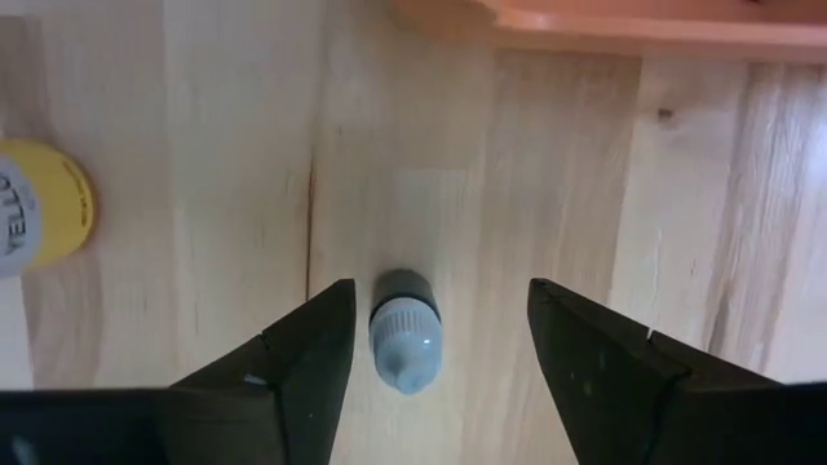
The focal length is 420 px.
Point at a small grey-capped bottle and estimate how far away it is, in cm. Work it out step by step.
Pixel: (403, 327)
Edges: (368, 331), (442, 331)
Size in pixels = 442 - 368 = 74 px
True size: about 1.7 cm
Distance from the camera = focal length * true size / size in pixels = 420 * 1.7 / 74 = 9.6 cm
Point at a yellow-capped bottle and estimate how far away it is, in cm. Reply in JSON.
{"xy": [38, 221], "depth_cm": 9.8}
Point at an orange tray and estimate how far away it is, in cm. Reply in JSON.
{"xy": [620, 20], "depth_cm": 6.8}
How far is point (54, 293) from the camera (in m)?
0.123
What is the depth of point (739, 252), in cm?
13.3
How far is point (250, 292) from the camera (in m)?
0.126
